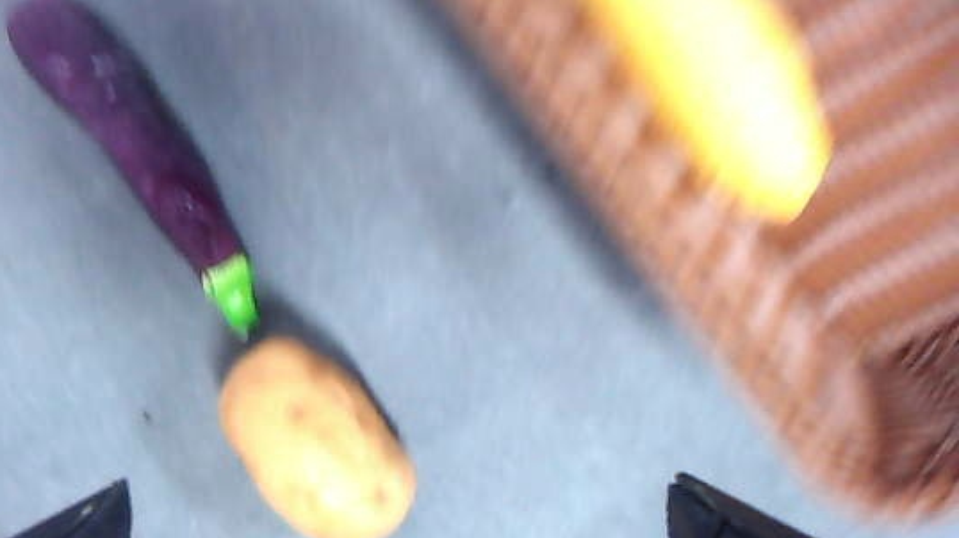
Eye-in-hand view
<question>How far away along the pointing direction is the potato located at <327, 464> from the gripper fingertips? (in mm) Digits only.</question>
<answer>162</answer>
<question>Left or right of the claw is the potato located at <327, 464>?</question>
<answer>left</answer>
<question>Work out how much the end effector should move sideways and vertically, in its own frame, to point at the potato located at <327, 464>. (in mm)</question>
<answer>left: 29; down: 83</answer>
